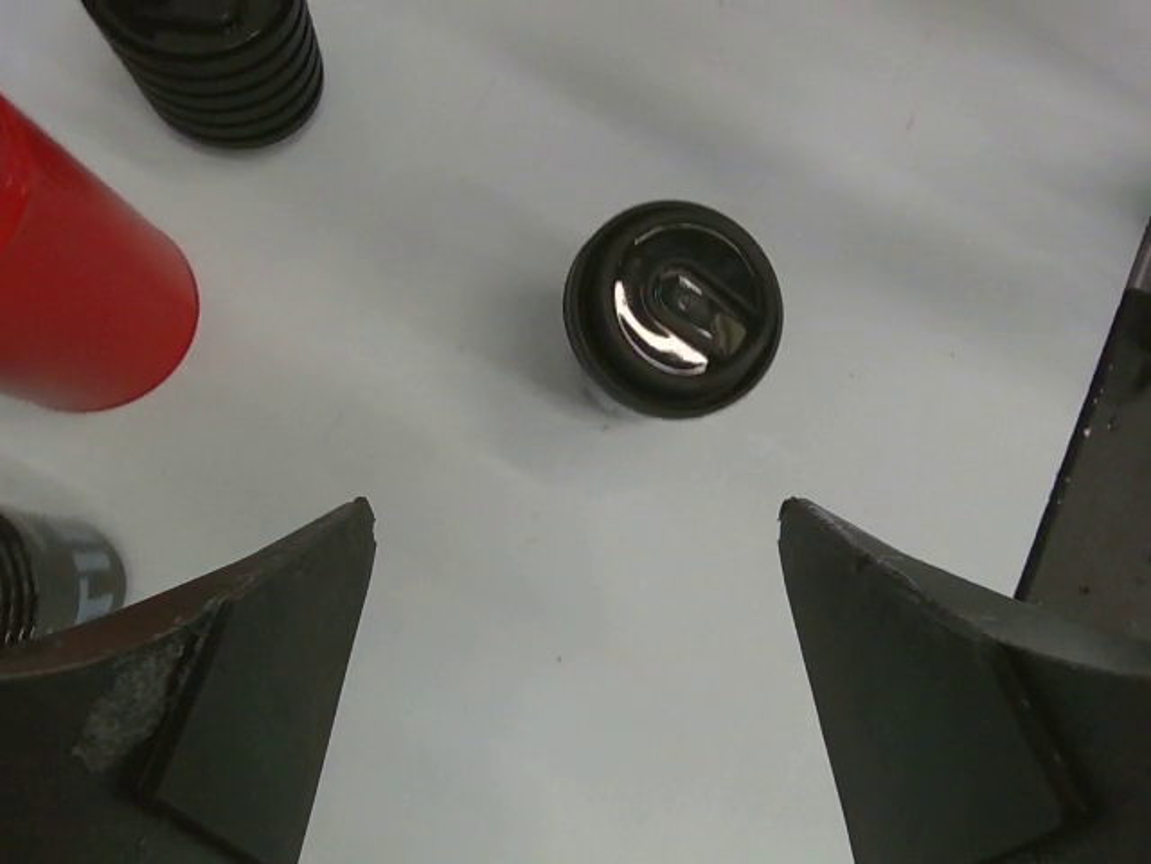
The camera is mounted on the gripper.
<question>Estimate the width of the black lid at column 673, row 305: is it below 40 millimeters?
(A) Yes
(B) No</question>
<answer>(B) No</answer>
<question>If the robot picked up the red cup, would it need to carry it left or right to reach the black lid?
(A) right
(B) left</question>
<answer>(A) right</answer>
